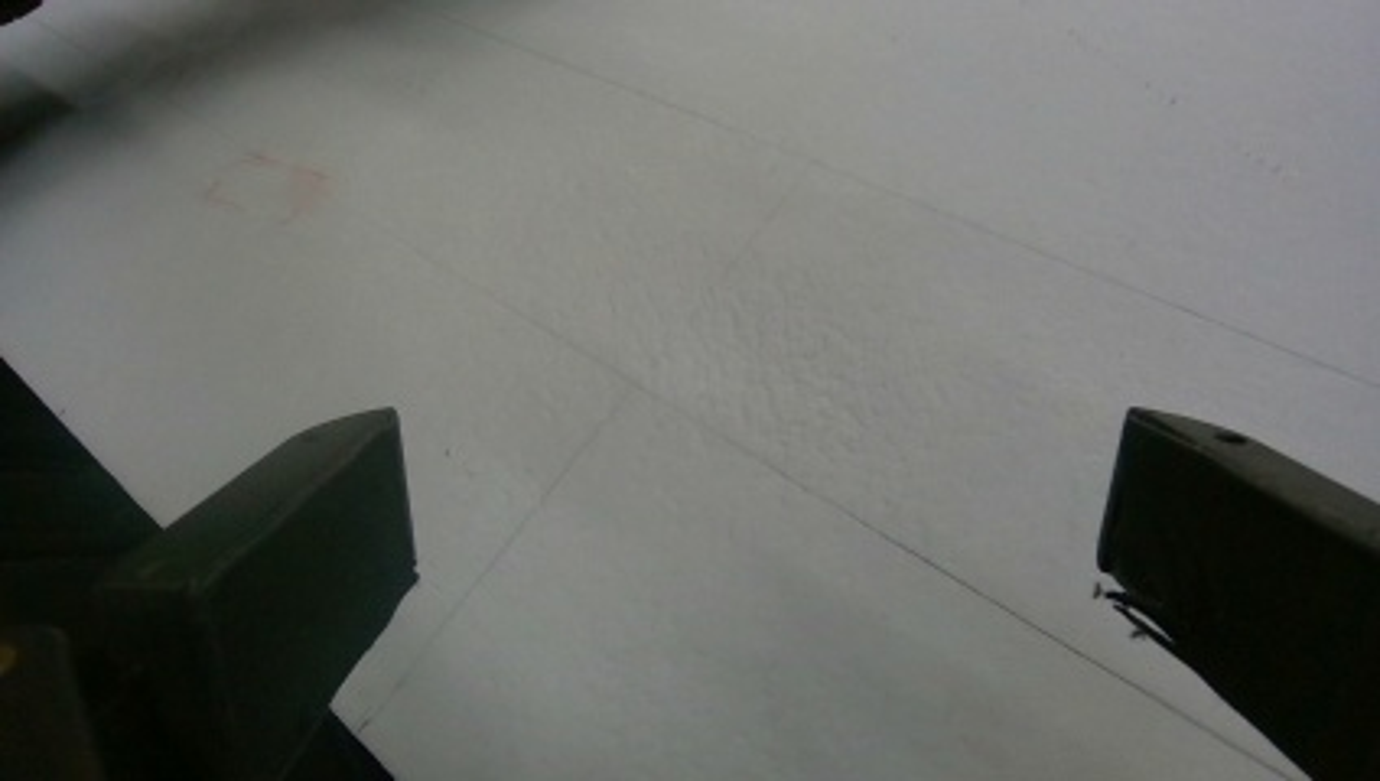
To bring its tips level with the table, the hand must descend 7 centimetres.
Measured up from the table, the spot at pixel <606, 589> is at 0 centimetres.
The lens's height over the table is 17 centimetres.
